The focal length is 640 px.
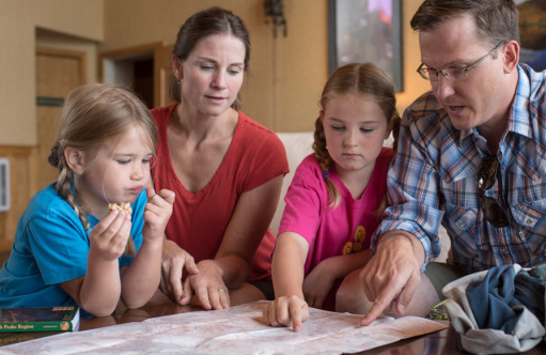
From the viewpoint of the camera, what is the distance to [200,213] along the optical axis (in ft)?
6.36

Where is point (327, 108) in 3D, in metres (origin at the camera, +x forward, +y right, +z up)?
(1.61, 0.14, 0.17)

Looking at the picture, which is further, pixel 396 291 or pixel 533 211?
pixel 533 211

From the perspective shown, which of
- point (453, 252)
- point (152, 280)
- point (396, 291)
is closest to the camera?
point (396, 291)

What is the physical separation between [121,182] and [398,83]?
14.8ft

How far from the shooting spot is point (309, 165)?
1691 mm

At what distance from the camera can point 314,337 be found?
1004 mm

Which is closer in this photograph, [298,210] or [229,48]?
[298,210]

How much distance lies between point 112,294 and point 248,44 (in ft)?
3.31

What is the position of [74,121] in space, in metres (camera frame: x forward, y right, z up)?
(1.46, -0.44, 0.13)

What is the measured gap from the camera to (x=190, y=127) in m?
2.03

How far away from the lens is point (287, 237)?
1.48 meters

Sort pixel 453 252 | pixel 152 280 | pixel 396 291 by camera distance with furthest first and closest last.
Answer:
pixel 453 252 > pixel 152 280 > pixel 396 291

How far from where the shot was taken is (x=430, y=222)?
1.50 m

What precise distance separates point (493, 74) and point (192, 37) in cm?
90

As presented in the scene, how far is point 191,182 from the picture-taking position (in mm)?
1983

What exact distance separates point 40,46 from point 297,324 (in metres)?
7.45

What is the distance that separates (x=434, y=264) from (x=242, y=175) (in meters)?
0.63

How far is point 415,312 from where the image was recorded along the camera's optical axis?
1482 millimetres

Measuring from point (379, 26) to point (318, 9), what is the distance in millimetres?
747

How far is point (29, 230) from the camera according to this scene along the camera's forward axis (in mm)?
1393

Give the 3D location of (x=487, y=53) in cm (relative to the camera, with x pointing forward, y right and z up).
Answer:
(136, 47, 27)

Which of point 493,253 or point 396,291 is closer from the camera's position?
point 396,291
